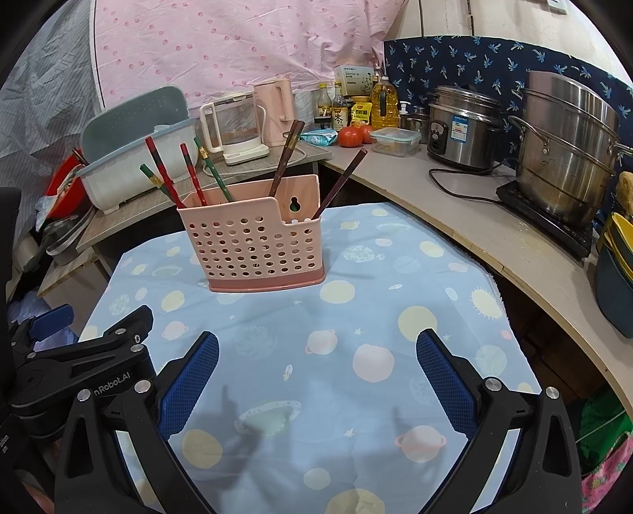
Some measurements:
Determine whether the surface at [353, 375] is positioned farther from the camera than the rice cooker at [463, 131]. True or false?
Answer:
False.
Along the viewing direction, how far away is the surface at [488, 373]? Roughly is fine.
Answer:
Roughly 0.22 meters from the viewpoint.
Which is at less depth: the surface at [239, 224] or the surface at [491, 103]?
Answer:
That would be the surface at [239, 224].
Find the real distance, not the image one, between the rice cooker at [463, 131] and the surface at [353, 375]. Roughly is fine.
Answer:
My estimate is 0.69 meters.
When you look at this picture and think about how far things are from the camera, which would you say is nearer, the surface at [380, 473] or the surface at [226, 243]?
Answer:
The surface at [380, 473] is nearer.
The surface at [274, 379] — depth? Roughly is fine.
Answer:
That's 0.25 meters.
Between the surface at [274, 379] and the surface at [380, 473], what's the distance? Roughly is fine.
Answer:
Approximately 0.15 meters.
